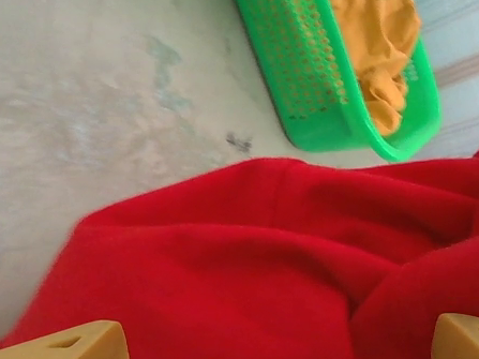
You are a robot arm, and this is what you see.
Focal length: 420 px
If you push the orange-yellow cloth near column 377, row 18 toward the centre of the photo, on which side of it are you, right or left?
Answer: right
Taking max over x of the image's centre point and the orange-yellow cloth near column 377, row 18, which would be picked, the object or the centre?
Answer: the object
